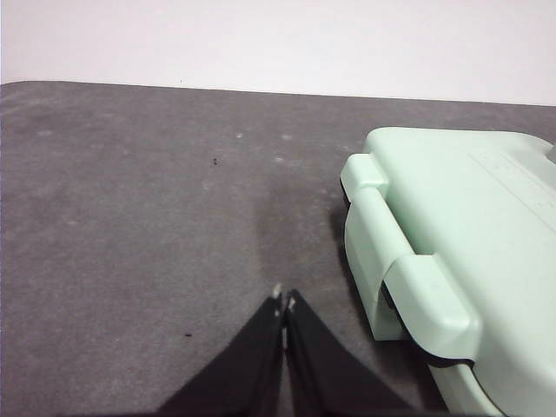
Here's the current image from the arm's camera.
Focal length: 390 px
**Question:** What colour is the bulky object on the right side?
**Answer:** It is a pale mint green.

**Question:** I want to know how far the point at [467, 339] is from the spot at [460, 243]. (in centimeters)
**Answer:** About 5.2 cm

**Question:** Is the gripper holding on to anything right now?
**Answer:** No, the gripper doesn't appear to be holding anything.

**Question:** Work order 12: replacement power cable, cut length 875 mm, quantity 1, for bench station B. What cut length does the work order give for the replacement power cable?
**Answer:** 875 mm

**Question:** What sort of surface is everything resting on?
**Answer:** A flat, dark grey surface

